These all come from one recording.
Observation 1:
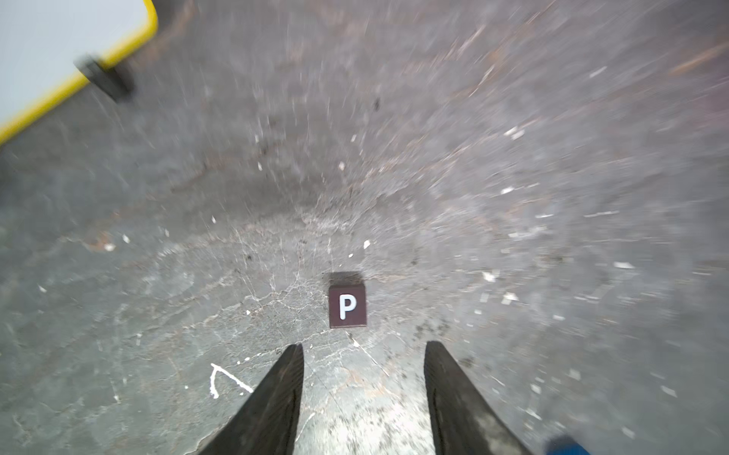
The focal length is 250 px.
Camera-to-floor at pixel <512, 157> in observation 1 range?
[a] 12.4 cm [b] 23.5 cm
b

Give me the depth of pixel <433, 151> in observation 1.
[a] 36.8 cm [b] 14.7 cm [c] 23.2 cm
c

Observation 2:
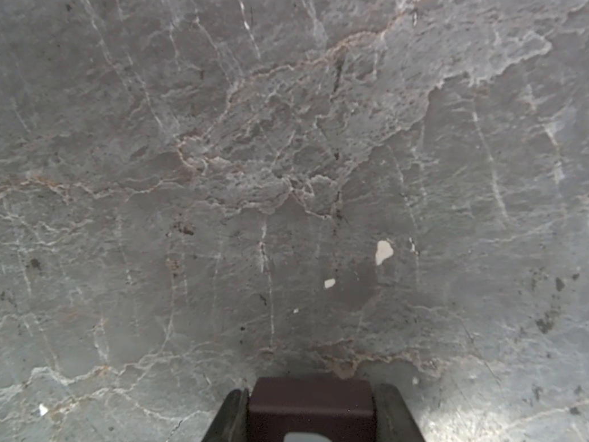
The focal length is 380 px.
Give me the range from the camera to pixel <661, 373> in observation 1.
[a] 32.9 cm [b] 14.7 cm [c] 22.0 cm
c

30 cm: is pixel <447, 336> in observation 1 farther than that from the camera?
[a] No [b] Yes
a

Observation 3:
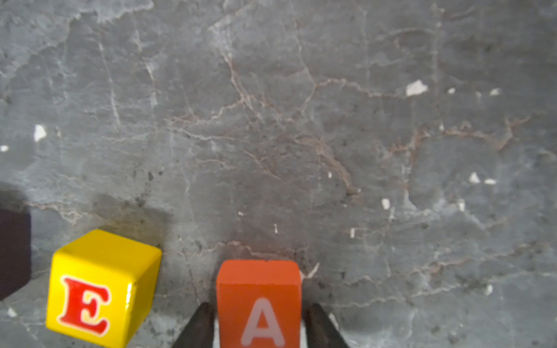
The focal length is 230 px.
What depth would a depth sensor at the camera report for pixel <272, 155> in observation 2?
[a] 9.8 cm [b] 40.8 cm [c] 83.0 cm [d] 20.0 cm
a

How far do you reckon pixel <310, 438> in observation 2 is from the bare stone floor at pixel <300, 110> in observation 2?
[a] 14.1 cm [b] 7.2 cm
b

